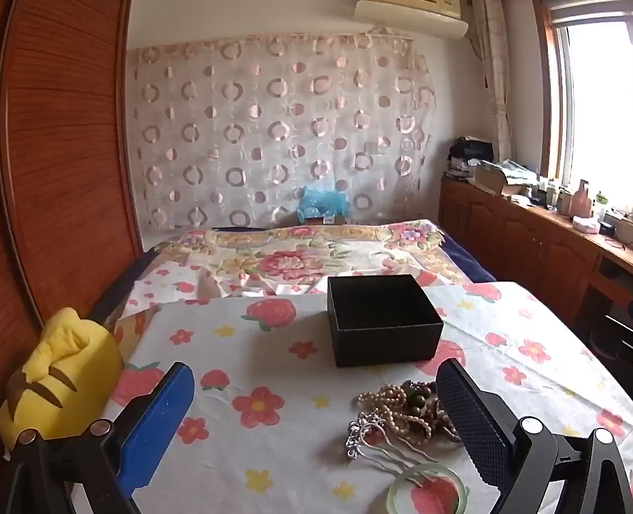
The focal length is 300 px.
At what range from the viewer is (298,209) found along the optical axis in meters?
2.249

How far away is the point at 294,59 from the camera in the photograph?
1.810 metres

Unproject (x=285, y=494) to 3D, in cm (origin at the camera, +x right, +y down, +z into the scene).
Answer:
(-2.6, 19.7, 19.2)

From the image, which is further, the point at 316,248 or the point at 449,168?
the point at 449,168

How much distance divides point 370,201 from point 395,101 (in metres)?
0.814

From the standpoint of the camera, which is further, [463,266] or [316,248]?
[316,248]

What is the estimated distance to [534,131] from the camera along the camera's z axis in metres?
1.575

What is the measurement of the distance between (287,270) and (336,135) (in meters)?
1.319

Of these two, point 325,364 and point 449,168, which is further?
point 449,168

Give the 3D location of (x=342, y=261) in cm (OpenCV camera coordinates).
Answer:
(10.9, 1.9, 127.1)

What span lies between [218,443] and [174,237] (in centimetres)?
138.0

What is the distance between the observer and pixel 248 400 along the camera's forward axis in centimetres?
29.2

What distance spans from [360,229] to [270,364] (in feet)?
4.176

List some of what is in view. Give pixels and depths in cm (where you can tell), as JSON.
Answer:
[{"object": "pale green jade bangle", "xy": [427, 500]}, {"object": "silver hair comb", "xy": [367, 438], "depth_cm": 24.7}, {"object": "flowered quilt", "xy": [296, 254], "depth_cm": 134.1}, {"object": "wooden wardrobe", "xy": [47, 142]}, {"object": "yellow plush toy", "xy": [59, 384]}]

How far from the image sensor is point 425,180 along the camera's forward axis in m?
2.255

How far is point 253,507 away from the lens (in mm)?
178

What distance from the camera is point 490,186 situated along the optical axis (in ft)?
5.560

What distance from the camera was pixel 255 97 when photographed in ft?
6.181
